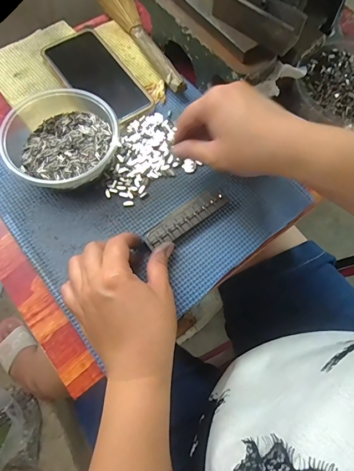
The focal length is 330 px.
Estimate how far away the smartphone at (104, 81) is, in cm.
39.6
